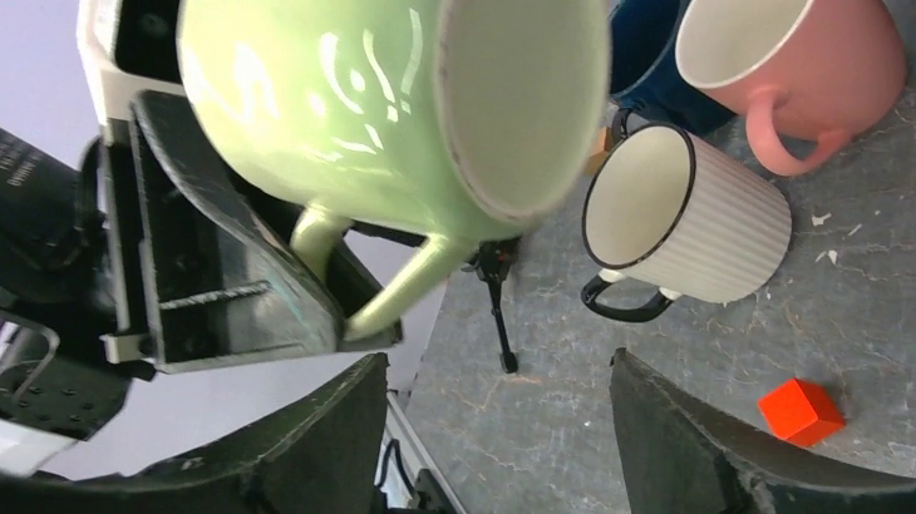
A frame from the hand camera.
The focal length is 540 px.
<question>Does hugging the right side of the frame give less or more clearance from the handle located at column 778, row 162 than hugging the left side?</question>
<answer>less</answer>
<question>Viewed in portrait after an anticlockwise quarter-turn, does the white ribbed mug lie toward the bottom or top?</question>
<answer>top</answer>
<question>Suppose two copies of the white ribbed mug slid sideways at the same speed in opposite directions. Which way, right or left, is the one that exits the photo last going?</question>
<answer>left</answer>
